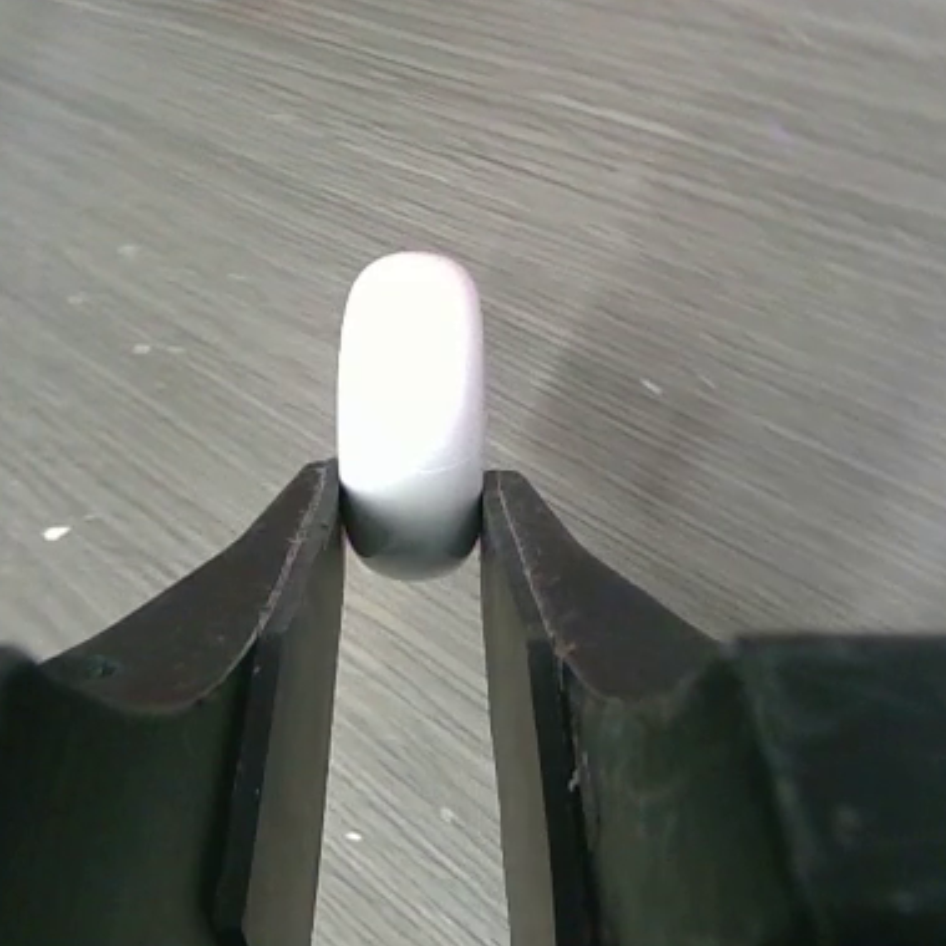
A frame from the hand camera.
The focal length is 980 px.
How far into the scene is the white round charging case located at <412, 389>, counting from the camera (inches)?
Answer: 5.1
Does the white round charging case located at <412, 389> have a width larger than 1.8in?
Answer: no
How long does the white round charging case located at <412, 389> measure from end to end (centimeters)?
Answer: 4.6
